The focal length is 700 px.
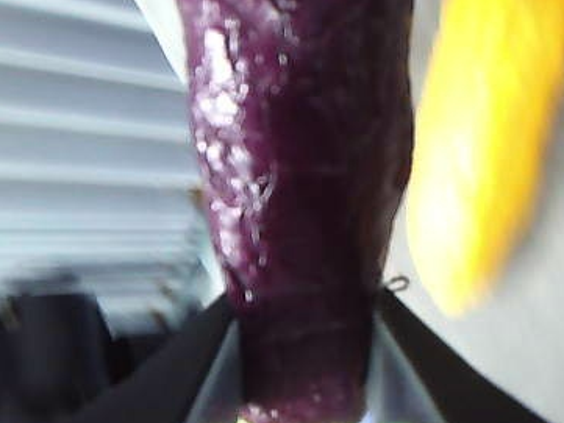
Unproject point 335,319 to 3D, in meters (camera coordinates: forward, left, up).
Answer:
(0.112, -0.008, -0.017)

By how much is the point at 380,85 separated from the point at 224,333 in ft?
0.147

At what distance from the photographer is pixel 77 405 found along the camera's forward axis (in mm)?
360

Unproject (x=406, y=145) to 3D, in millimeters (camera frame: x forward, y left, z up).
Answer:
(107, -19, 10)

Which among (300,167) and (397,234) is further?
(397,234)

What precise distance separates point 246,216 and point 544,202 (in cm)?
18.8

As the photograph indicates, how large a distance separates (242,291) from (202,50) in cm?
3.9

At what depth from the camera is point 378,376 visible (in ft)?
0.373

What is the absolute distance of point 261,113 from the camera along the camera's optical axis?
0.312 ft

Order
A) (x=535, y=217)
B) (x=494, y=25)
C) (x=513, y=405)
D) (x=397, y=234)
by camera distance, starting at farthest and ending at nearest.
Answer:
1. (x=397, y=234)
2. (x=535, y=217)
3. (x=494, y=25)
4. (x=513, y=405)

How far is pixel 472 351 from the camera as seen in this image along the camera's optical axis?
0.953ft

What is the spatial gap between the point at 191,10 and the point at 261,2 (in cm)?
1.1

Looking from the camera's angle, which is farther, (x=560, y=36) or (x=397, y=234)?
(x=397, y=234)

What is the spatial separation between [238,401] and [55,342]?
270 millimetres

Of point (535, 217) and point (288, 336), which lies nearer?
point (288, 336)

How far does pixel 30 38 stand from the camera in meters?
0.740

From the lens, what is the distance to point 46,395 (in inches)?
13.84

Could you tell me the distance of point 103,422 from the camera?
0.279ft

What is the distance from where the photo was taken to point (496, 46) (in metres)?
0.235

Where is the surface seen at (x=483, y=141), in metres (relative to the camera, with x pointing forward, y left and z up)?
(0.243, -0.071, 0.025)

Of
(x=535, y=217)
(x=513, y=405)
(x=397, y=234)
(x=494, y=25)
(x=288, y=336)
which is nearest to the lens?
(x=513, y=405)

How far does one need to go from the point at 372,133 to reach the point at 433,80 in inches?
6.59

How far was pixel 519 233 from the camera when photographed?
270mm
